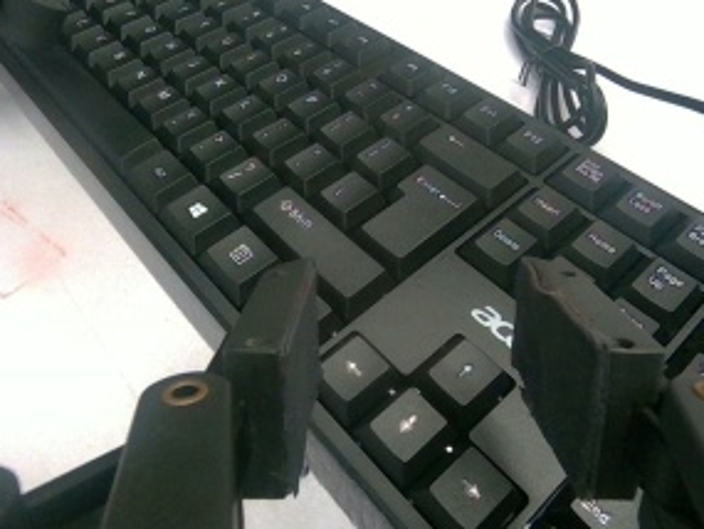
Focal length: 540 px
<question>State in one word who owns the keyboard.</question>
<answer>Unknown</answer>
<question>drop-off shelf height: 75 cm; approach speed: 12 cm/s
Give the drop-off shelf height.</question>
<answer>75 cm</answer>
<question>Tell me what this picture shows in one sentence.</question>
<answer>A black Acer keyboard lies on a white surface with a bundled black cable behind it and two dark gripper fingers in front.</answer>
<question>In this image, which is closer: the arrow keys located at column 408, row 421 or the point at column 253, row 114?</question>
<answer>The arrow keys located at column 408, row 421.</answer>
<question>From this vantage point, how far off is the point at column 393, row 436 in mm? No need to be exact. Don't use digits.</question>
<answer>One hundred nineteen millimetres.</answer>
<question>Distance to the point at column 70, row 372 exceeds distance to the point at column 519, row 451 by how much in mm? No need to be exact. Don't use digits.</question>
<answer>Thirty-six millimetres.</answer>
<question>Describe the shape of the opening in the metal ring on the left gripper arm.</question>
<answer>It is round.</answer>
